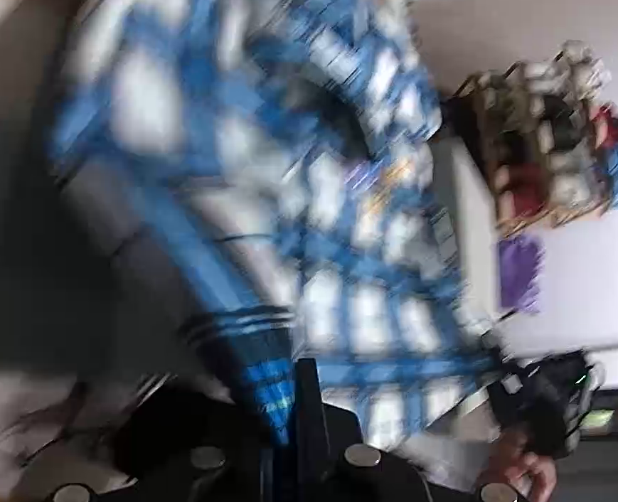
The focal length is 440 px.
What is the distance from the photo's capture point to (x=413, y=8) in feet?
6.368

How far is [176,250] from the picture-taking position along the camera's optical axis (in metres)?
0.091

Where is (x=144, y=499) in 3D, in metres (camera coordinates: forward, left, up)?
(0.062, 0.028, -0.042)

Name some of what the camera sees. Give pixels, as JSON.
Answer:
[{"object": "large blue-and-white checked garment", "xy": [252, 119]}]

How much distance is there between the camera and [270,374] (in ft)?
0.319

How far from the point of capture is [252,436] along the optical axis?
3.64 inches

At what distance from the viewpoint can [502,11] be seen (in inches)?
67.75

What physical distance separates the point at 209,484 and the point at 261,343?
3.5cm

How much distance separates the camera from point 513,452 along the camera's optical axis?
1.559 ft

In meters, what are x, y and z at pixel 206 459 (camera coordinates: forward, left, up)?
(0.077, 0.020, -0.041)

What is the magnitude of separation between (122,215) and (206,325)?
3.1cm

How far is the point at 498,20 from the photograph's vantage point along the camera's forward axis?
1728mm

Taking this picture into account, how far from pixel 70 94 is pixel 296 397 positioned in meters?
0.094

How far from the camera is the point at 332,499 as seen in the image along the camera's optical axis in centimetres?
7.1

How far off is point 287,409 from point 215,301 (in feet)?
0.100
